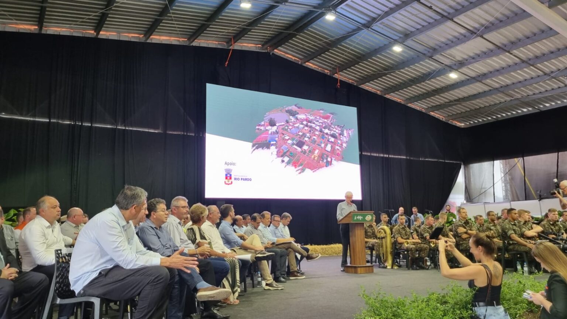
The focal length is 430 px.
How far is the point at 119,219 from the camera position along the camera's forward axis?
2662 millimetres

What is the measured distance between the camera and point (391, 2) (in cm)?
870

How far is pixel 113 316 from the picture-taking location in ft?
13.3

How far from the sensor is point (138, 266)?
2576 mm

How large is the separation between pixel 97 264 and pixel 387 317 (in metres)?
1.92

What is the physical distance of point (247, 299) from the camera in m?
4.78

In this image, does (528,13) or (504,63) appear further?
(504,63)

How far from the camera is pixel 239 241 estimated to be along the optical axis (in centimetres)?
533

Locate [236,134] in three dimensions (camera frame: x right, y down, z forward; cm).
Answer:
(-107, -56, 970)

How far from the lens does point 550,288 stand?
2.48 m

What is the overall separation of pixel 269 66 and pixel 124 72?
3.70 m

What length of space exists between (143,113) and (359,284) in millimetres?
5849

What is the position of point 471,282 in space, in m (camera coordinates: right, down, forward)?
(1.25, 0.82, 2.84)

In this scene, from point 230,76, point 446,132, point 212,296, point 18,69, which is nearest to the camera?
point 212,296

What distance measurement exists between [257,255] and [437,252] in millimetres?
4576

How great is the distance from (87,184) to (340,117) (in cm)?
652

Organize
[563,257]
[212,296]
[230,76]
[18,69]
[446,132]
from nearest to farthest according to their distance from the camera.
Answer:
[563,257], [212,296], [18,69], [230,76], [446,132]

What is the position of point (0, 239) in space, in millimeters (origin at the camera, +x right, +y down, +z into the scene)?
(-2193, 619, 3312)

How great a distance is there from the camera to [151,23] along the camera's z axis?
28.8ft

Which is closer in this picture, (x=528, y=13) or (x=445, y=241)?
(x=445, y=241)

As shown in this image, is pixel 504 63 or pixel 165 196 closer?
pixel 165 196

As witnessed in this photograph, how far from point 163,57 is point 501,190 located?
39.3 feet

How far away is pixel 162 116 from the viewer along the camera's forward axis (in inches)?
366
